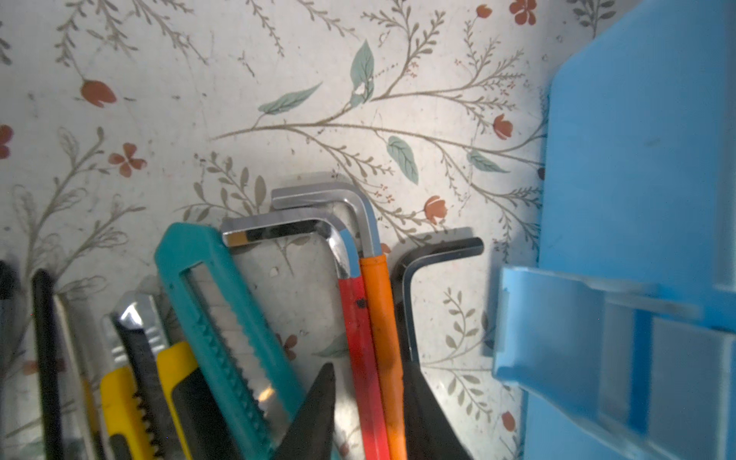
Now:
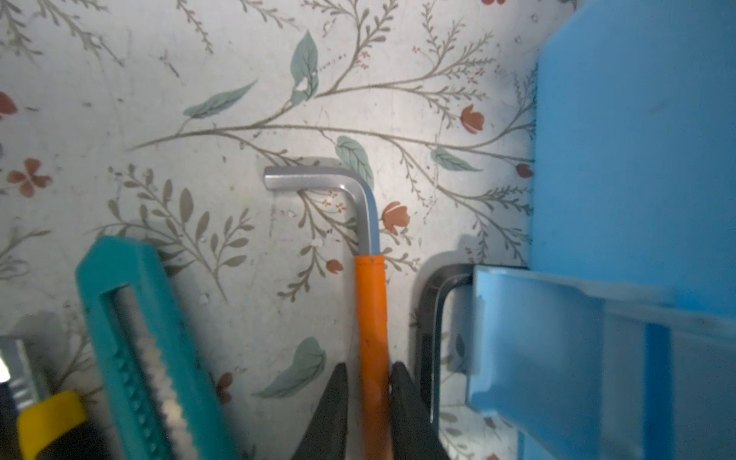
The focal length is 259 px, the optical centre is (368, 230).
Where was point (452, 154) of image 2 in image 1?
[485, 157]
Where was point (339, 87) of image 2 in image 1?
[391, 93]
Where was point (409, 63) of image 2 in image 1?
[452, 74]
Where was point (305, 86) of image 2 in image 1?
[362, 90]
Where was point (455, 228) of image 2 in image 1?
[485, 221]
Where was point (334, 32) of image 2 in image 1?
[388, 42]
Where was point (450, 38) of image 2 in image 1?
[487, 53]
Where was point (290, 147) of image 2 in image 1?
[349, 144]
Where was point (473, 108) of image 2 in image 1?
[504, 117]
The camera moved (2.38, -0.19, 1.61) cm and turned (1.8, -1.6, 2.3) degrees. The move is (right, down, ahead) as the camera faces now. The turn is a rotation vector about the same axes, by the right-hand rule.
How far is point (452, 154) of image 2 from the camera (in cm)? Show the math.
Same point in image 1: (485, 157)
Lens distortion: small
With the camera's turn undone = (485, 157) rotated by (-1.8, 1.6, -2.3) degrees = (490, 160)
Disparity in x = 490 - 452 = 38 px
Pixels from centre = 490 - 368 = 122 px
Depth = (focal length * move right - pixels from centre * move ahead) / disparity = (259 * 2.38 - 122 * 1.61) / 38 = (616.42 - 196.42) / 38 = 420 / 38 = 11.1 cm
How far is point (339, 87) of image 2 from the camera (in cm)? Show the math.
Same point in image 1: (391, 93)
Lens distortion: small, but non-square pixels can throw off triangulation
Depth by eye: about 10.6 cm
